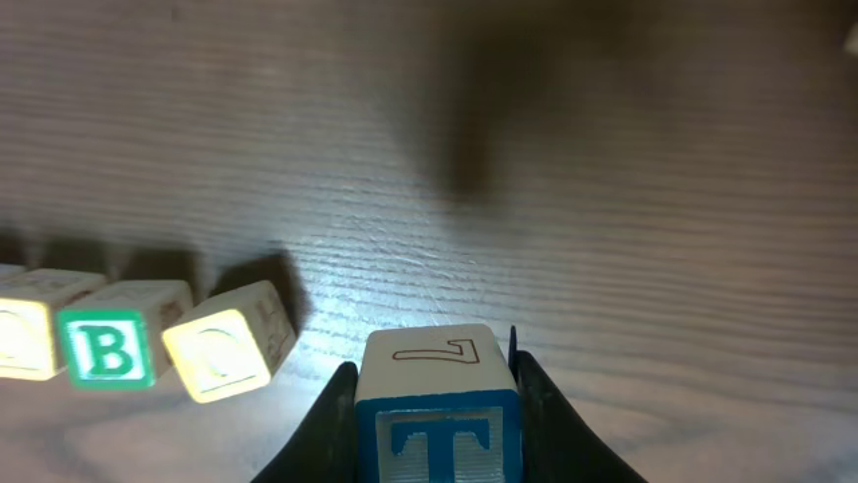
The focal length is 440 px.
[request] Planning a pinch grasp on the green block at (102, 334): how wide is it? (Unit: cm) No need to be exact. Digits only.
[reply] 3
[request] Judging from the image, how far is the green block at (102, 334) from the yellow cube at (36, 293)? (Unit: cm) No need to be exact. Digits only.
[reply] 3
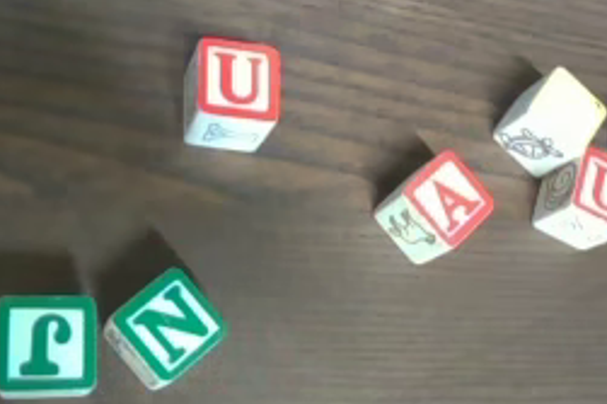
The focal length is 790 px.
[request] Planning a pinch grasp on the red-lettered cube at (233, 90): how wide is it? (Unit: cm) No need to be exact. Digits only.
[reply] 3
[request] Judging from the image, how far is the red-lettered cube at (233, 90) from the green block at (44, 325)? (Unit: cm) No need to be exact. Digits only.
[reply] 11
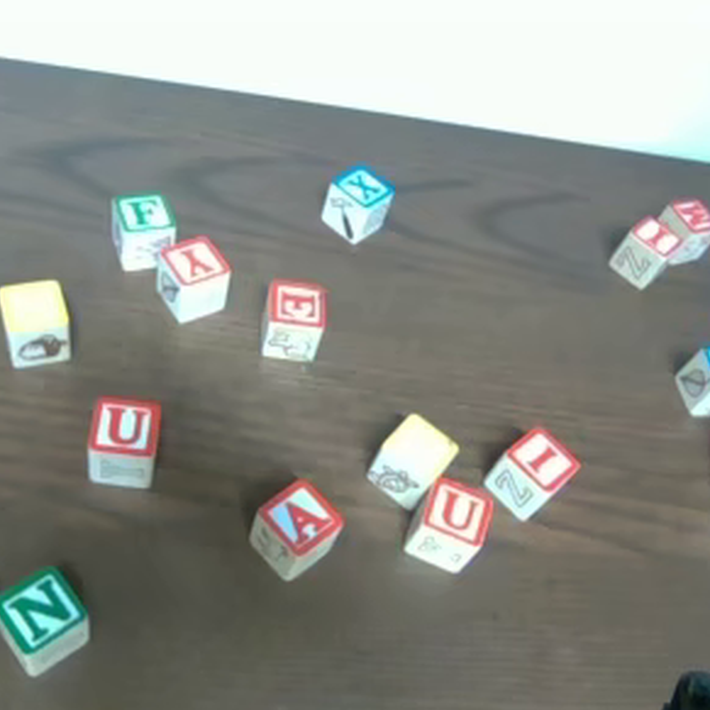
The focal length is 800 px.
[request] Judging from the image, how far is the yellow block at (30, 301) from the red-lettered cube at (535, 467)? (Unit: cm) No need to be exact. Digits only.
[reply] 27
